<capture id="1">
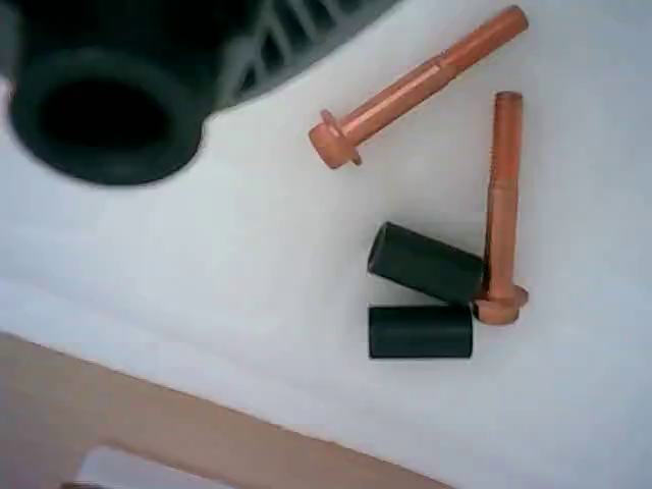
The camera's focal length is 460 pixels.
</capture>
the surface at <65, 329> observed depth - 28.5 cm
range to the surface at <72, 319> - 28.6 cm
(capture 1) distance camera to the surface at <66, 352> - 28.3 cm
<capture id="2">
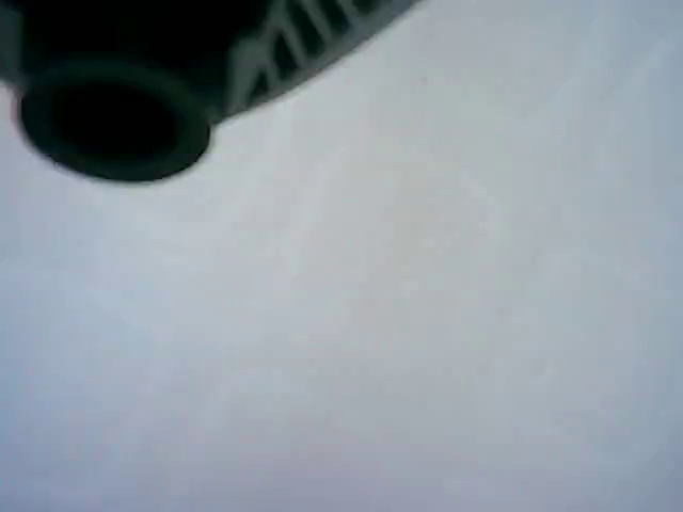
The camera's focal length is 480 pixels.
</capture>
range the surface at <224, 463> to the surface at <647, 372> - 25.6 cm
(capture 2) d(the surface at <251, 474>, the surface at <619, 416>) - 22.0 cm
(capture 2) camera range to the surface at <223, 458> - 27.9 cm
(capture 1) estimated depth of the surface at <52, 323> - 28.5 cm
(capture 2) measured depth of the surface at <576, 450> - 28.6 cm
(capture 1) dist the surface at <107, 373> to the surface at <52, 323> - 4.6 cm
